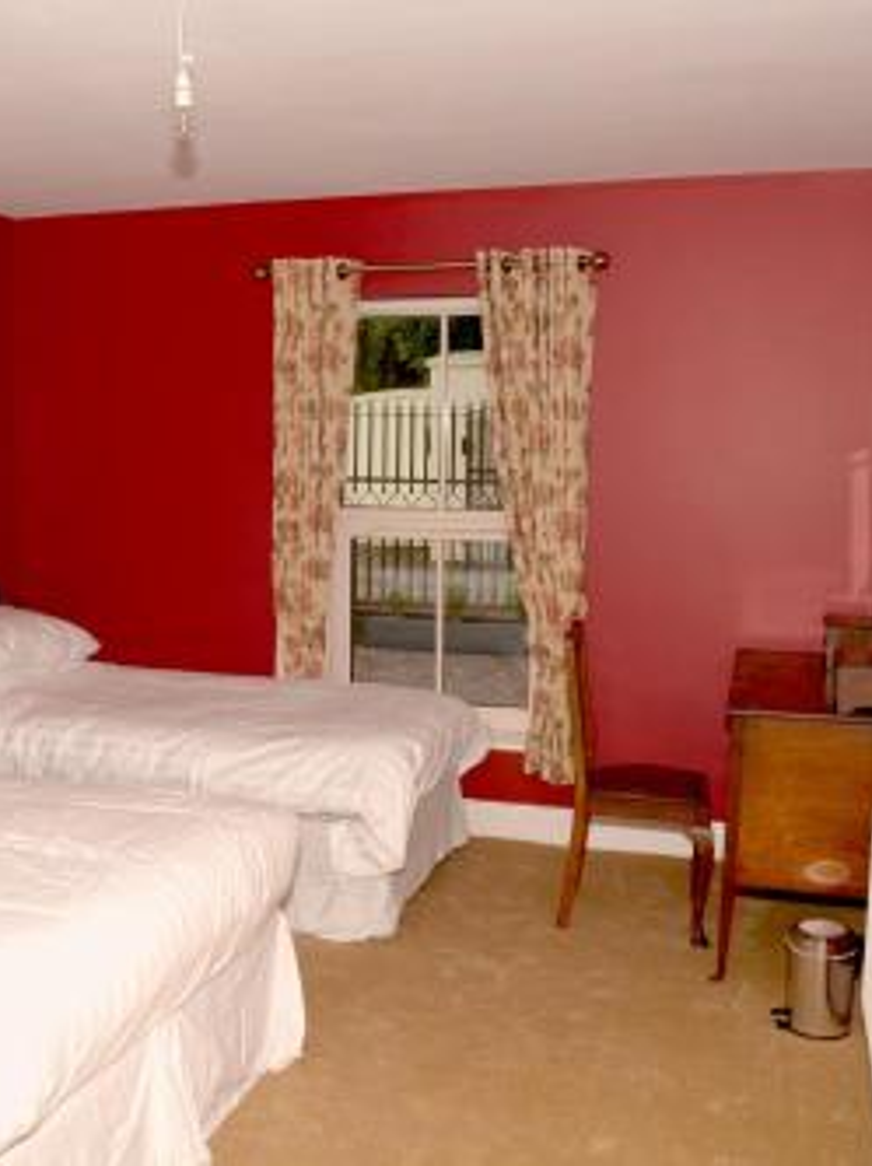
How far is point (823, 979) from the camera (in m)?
3.412
